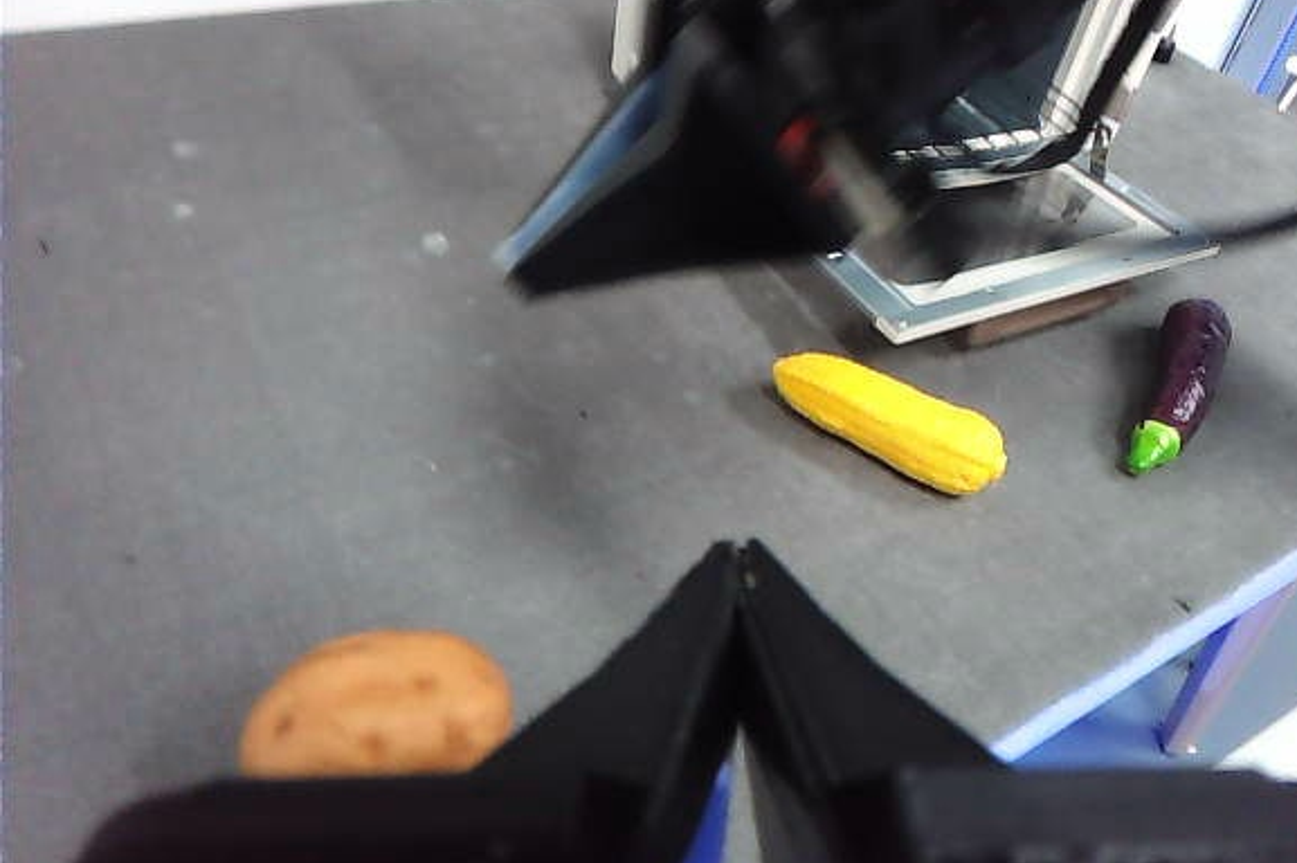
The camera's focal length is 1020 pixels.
<question>In the camera image, is it false that the yellow ridged cob isn't on the eggplant's left?</question>
<answer>Yes.</answer>
<question>Suppose someone at the camera is told the eggplant is leftward of the yellow ridged cob. Were they told the truth?</question>
<answer>No.</answer>
